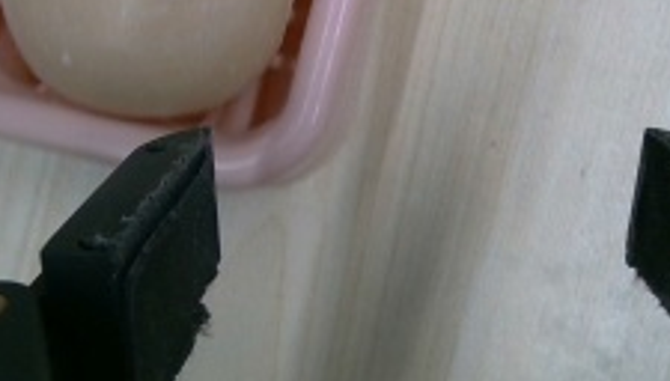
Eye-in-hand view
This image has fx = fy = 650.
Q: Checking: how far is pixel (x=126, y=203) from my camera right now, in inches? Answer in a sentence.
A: Pixel (x=126, y=203) lies at roughly 3.0 inches from the camera.
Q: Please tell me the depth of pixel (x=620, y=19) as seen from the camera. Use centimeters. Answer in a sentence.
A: The z-distance from the camera to pixel (x=620, y=19) is 14.1 centimeters.
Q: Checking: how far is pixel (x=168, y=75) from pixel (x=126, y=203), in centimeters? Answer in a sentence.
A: As the crow flies, pixel (x=168, y=75) to pixel (x=126, y=203) is 4.3 centimeters.
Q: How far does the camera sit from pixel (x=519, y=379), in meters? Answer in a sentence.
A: Pixel (x=519, y=379) appears at a camera distance of 0.151 meters.
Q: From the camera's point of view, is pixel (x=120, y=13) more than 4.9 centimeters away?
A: yes
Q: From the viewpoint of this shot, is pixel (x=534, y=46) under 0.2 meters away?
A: yes
